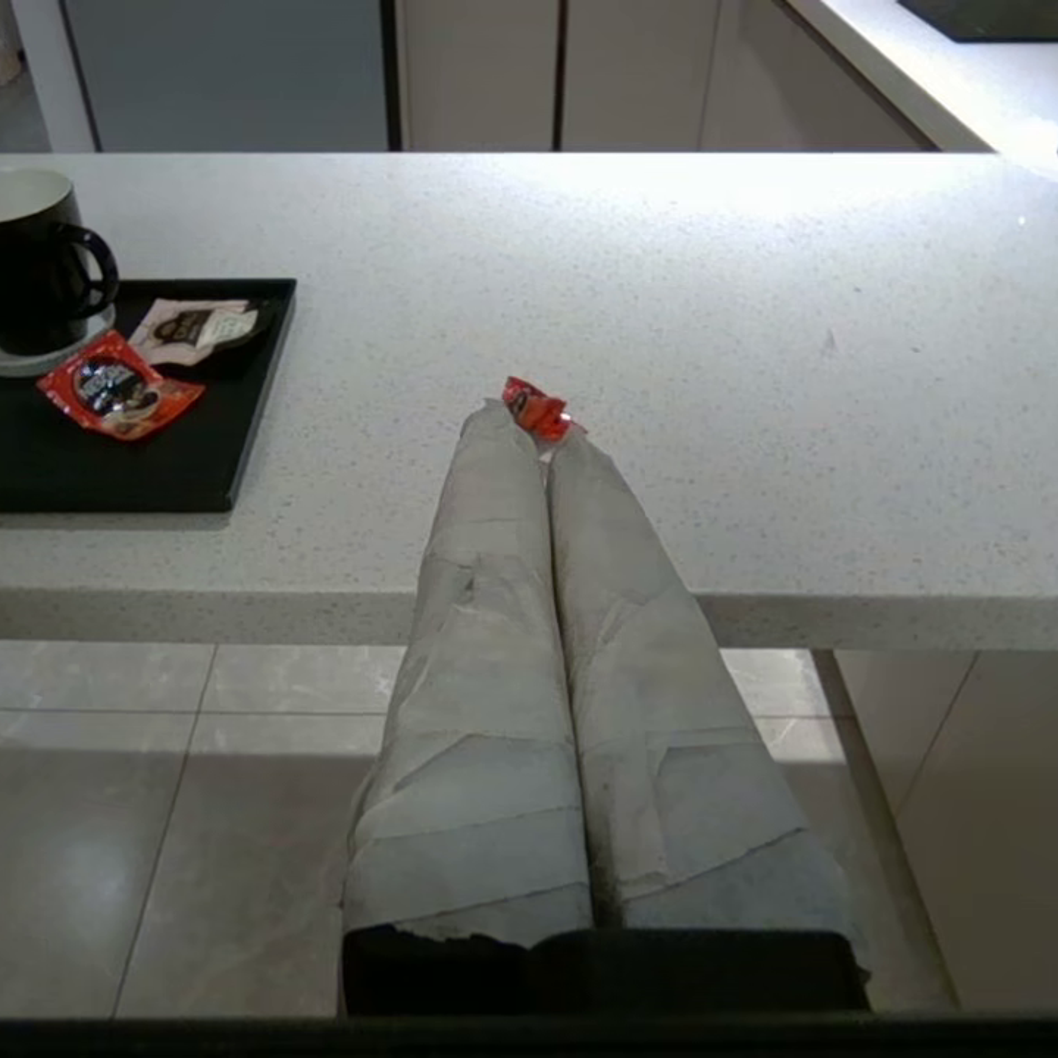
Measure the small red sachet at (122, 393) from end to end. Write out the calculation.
Physical span ≈ 7.4 cm
Opposite edges: (67, 360), (169, 422)
Span in the image = √((169 - 67)² + (422 - 360)²) = 119 px
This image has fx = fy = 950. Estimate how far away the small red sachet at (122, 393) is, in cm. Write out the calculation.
Distance = focal length × physical span / span in the image = 950 × 7.4 / 119 = 59.1 cm
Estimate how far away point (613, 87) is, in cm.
202.7
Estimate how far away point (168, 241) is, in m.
0.753
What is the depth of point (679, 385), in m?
0.588
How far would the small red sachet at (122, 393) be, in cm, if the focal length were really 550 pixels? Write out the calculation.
Distance = focal length × physical span / span in the image = 550 × 7.4 / 119 = 34.2 cm
